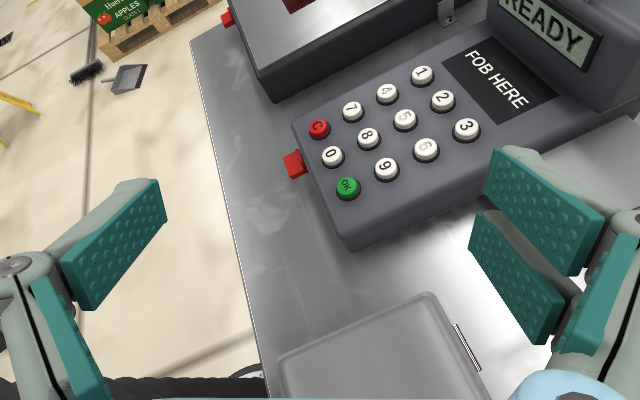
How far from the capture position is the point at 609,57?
29.6 centimetres

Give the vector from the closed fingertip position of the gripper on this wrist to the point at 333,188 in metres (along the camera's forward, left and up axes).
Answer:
(0.267, -0.015, 0.013)

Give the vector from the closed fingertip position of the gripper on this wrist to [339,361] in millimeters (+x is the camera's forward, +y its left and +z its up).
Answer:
(170, -17, -143)

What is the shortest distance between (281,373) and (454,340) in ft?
0.513

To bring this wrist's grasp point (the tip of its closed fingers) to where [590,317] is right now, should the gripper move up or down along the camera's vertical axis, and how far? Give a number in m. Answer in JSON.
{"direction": "down", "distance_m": 0.018}

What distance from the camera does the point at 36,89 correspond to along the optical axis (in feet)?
9.455

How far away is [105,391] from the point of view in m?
0.061

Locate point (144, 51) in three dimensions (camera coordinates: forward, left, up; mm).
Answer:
(2590, 1337, 1131)

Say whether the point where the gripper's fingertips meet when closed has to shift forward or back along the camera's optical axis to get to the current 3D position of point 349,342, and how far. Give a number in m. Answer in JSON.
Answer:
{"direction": "forward", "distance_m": 0.174}

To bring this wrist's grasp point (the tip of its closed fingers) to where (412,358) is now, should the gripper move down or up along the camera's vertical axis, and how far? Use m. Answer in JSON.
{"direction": "down", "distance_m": 0.132}

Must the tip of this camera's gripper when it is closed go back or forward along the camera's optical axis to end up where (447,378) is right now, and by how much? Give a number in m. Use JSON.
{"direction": "forward", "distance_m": 0.139}

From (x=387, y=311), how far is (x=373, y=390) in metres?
0.065

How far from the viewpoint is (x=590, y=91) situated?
332 mm

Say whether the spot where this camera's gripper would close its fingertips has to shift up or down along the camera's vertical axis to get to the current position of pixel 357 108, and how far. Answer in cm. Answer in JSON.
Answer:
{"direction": "up", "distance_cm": 11.5}

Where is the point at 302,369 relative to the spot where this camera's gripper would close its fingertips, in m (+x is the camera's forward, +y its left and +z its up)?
(0.177, 0.016, -0.153)

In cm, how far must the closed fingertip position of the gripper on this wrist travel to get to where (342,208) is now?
25.3

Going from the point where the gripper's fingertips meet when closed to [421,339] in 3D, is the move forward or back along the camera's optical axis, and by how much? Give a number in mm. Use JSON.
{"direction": "forward", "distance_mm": 157}

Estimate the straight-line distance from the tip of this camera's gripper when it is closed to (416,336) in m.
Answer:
0.214

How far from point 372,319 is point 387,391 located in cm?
5.8

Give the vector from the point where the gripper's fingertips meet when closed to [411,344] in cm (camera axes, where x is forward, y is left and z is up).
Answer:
(15.8, -7.7, -12.3)
